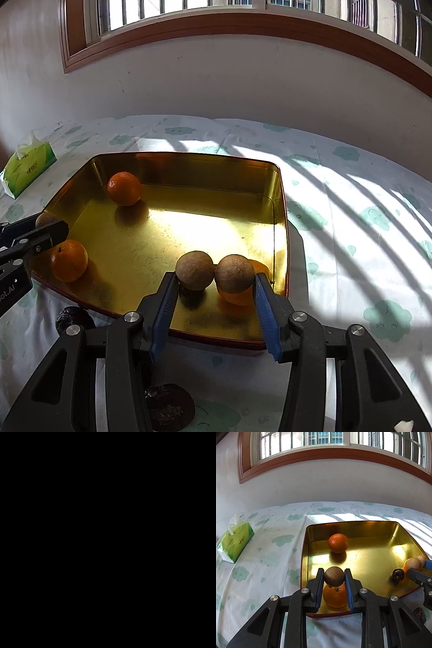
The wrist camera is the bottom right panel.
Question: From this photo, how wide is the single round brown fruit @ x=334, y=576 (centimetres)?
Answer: Somewhere near 2.4 cm.

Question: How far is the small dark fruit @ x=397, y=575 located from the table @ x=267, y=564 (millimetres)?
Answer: Estimated: 270 mm.

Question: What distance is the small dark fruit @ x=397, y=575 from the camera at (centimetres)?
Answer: Around 15.5 cm.

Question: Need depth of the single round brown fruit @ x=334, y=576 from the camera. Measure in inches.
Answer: The camera is 4.2 in from the single round brown fruit @ x=334, y=576.

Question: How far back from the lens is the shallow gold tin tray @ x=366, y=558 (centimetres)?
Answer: I'd say 20.8 cm.

